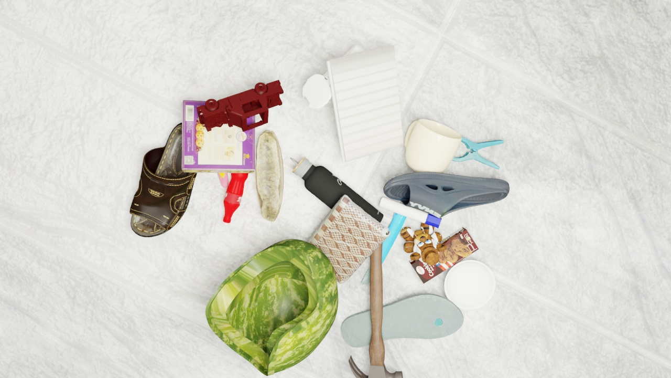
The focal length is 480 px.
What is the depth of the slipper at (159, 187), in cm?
101.1
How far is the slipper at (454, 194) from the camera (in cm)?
99.5
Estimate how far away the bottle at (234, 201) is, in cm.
103.5
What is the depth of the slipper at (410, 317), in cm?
106.5
